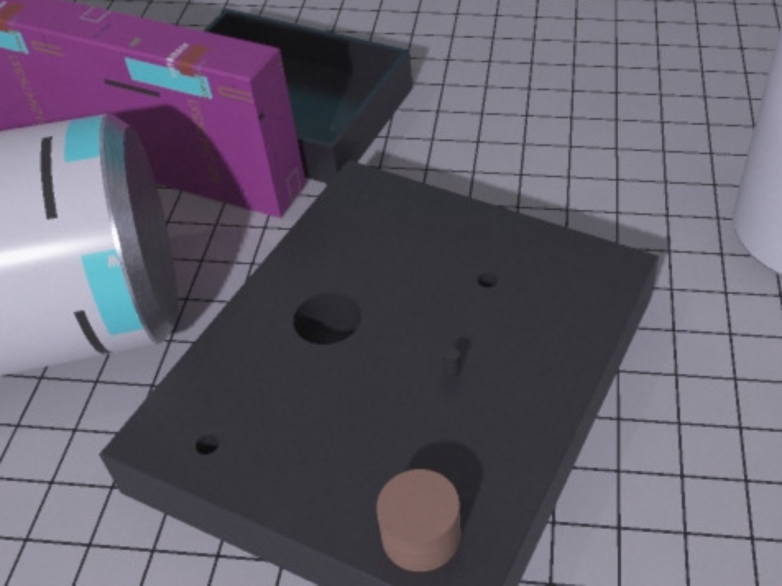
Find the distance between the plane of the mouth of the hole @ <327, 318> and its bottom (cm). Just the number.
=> 1
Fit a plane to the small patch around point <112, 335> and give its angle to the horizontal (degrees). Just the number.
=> 77
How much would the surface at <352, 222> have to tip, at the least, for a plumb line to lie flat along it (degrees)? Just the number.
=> 90
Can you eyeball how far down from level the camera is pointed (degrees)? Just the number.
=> 48
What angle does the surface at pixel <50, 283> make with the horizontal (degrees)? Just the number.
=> 64
